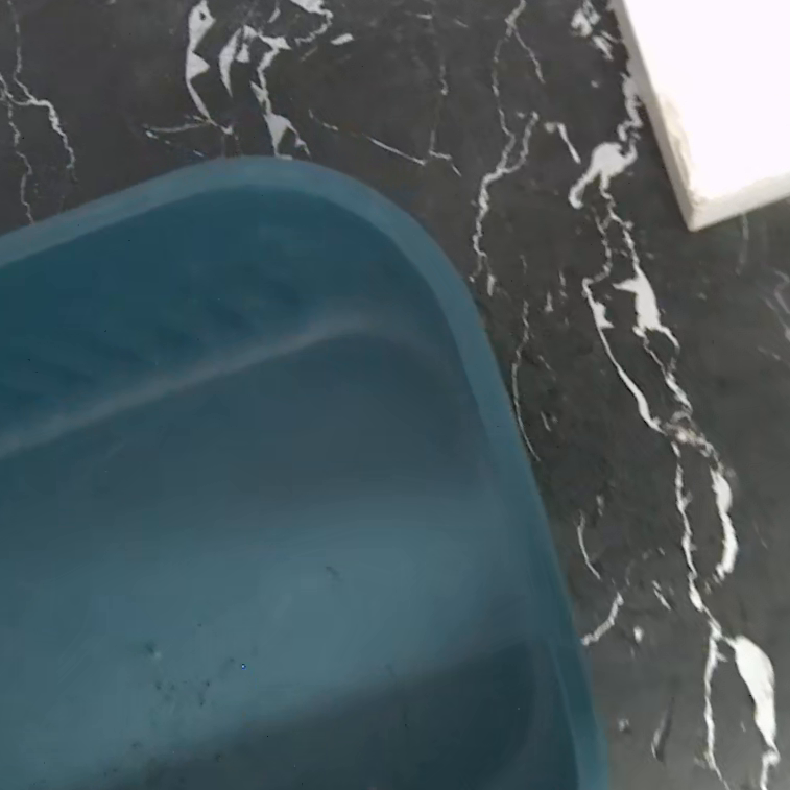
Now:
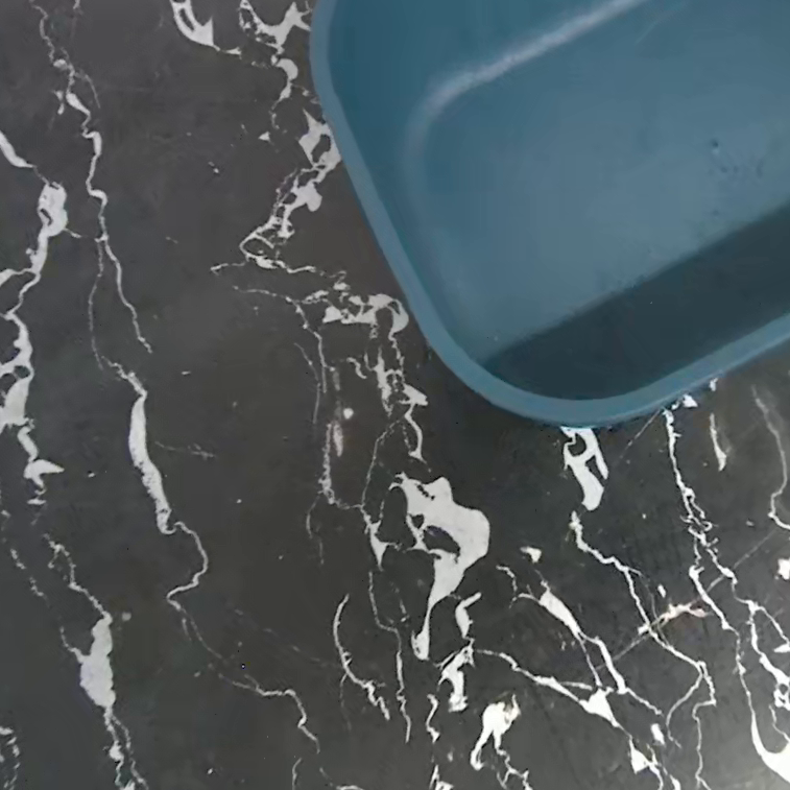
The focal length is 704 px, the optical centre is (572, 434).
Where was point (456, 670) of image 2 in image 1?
out of view
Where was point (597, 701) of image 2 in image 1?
out of view
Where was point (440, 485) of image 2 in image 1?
out of view
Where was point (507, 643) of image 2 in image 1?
out of view
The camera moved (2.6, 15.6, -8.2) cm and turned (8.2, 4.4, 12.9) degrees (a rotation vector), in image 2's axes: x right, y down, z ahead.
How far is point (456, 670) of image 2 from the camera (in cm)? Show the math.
Same point in image 1: out of view, so can't triangulate
Estimated depth ≈ 23.3 cm
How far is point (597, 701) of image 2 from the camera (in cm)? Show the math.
Same point in image 1: out of view, so can't triangulate
Estimated depth ≈ 23.0 cm
